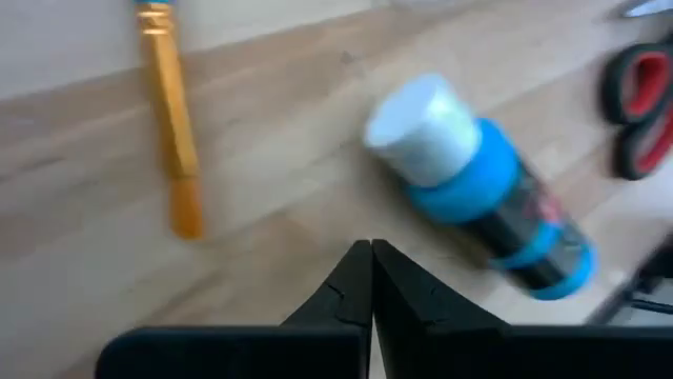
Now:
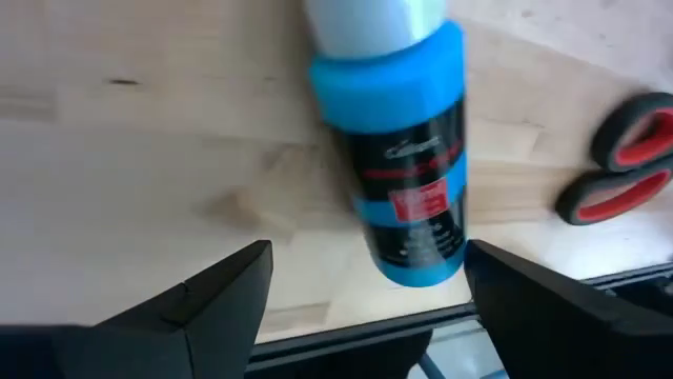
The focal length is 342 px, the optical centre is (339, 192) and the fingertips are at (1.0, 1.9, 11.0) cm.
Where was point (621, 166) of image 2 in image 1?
[641, 114]
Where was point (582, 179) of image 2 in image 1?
[620, 139]
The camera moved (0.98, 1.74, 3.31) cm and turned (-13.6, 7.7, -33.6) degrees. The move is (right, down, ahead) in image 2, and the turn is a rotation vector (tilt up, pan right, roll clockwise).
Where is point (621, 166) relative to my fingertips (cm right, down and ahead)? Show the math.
In image 1: (641, 114)
Lens distortion: small
With the camera's turn undone = (641, 114) rotated by (13.6, -7.7, 33.6) degrees = (589, 200)
Parallax in y = 200 - 166 = 34 px
Pixels from centre = 200 - 192 = 8 px
Depth = (focal length · move down - pixels from centre · move ahead) / parallax = (342 · 1.74 - 8 · 3.31) / 34 = (595.08 - 26.48) / 34 = 568.6 / 34 = 16.7 cm
Right of the camera ≈ 14.0 cm
Down from the camera ≈ -1.3 cm
From the fingertips = (right, down, depth) - fingertips = (14.0, -1.3, 16.7) - (1.0, 1.9, 11.0) = (13.0, -3.2, 5.7) cm
Between the fingers? no
